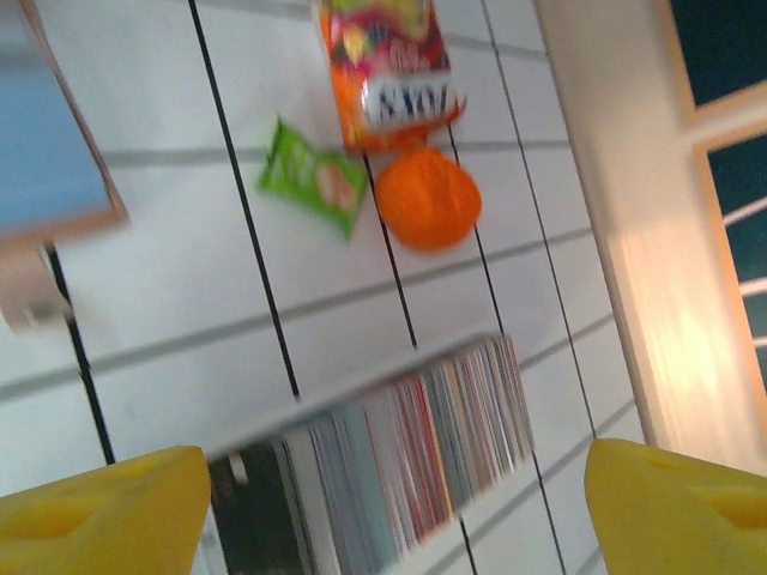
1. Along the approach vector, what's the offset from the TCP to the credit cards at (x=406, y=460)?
11.9 centimetres.
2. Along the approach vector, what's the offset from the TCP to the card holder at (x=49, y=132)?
15.9 centimetres.
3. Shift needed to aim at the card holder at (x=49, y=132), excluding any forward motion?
Left: 15.7 centimetres / up: 4.2 centimetres.
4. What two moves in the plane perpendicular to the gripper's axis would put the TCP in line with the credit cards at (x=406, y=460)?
Right: 1.0 centimetres / down: 12.2 centimetres.
